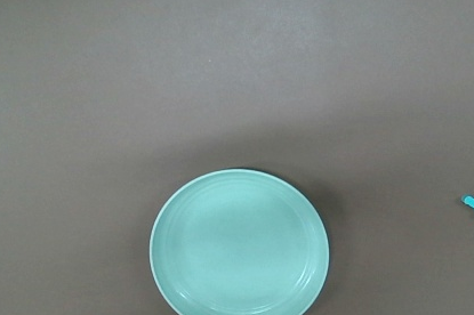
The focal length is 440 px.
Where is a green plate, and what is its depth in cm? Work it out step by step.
Pixel: (239, 245)
Endpoints: (150, 252), (328, 252)
Apparent size = 328 - 150 = 178 px
Real size ≈ 19.5 cm
Distance from the camera = focal length · real size / apparent size = 440 · 19.5 / 178 = 48.2 cm
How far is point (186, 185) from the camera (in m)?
0.469
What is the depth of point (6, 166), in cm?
50.1
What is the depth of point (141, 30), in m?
0.466
